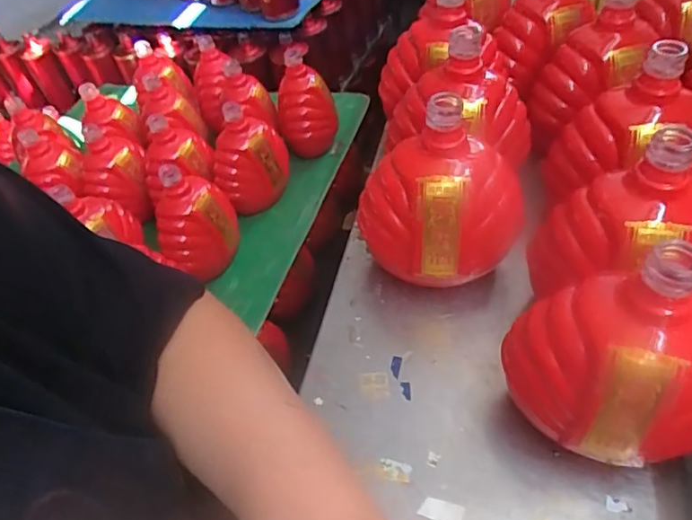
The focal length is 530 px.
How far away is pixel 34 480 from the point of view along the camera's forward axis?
0.708 ft

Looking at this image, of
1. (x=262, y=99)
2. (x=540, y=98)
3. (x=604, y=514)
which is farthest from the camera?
(x=262, y=99)

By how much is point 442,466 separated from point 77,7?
1.30 metres

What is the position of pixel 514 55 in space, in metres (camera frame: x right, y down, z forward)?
(0.186, -0.226, 0.585)

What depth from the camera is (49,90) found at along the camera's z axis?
4.254 feet

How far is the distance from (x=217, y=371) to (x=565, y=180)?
0.36 m

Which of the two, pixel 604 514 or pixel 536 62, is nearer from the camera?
pixel 604 514

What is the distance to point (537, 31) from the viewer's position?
581mm

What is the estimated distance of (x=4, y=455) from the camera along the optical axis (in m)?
0.21

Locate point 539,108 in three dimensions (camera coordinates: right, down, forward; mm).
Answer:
(201, -157, 549)

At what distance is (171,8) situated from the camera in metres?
1.21

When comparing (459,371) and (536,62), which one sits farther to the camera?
(536,62)

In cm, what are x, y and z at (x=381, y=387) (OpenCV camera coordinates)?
(2.8, 10.0, 41.8)

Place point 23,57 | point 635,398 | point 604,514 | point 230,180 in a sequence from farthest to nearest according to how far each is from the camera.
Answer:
point 23,57 > point 230,180 > point 604,514 > point 635,398

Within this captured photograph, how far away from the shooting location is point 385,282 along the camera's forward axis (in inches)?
19.43

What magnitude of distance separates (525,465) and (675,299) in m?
0.16

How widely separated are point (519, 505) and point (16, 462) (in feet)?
0.96

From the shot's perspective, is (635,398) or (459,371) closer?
(635,398)

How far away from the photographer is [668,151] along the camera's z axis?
0.33 meters

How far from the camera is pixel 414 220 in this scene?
1.388ft

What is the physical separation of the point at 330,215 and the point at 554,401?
0.70 meters

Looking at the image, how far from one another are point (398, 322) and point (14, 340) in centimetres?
30.2

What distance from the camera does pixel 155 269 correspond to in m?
0.35
